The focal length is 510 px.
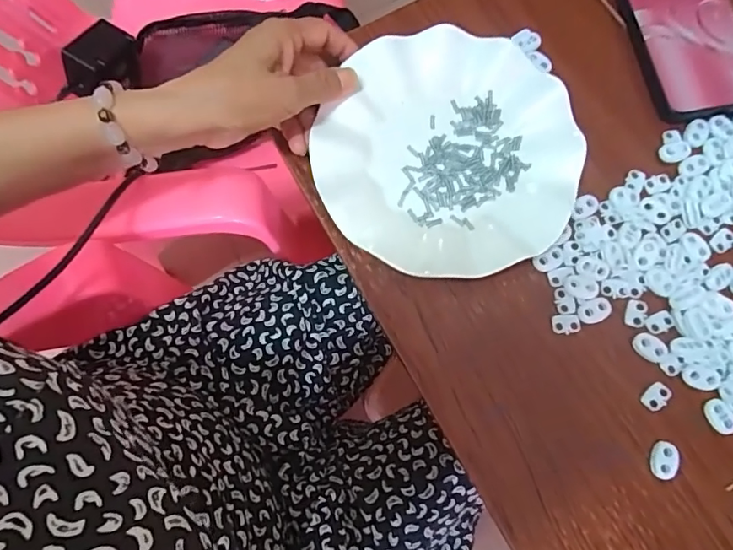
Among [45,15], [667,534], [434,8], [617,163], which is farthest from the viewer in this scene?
[45,15]

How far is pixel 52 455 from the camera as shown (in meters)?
0.199

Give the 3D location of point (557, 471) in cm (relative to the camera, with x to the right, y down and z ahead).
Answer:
(12.3, 12.7, 32.7)

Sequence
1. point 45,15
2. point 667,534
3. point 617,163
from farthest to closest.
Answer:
point 45,15, point 617,163, point 667,534

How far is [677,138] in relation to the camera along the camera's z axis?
0.381m

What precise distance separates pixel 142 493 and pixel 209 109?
217 millimetres

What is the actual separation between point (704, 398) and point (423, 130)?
0.868 feet

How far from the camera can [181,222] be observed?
40.5cm

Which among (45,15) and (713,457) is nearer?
(713,457)

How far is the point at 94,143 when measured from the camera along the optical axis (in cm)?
31.4

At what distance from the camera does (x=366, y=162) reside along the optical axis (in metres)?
0.374

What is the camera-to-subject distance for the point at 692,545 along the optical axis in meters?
0.318

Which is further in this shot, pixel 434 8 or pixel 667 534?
pixel 434 8

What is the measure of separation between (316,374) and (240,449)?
0.294 ft

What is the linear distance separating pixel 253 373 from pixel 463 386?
0.201m

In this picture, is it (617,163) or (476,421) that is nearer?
(476,421)

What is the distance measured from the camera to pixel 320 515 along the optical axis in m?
0.393

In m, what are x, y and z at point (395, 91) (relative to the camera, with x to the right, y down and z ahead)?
(0.022, -0.139, 0.386)

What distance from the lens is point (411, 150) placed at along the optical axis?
37.7 centimetres

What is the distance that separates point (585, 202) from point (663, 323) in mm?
98

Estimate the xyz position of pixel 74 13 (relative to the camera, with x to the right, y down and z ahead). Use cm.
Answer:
(-35.9, -32.2, 62.5)

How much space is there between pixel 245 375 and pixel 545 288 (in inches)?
10.37

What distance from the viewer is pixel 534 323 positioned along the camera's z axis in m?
0.350
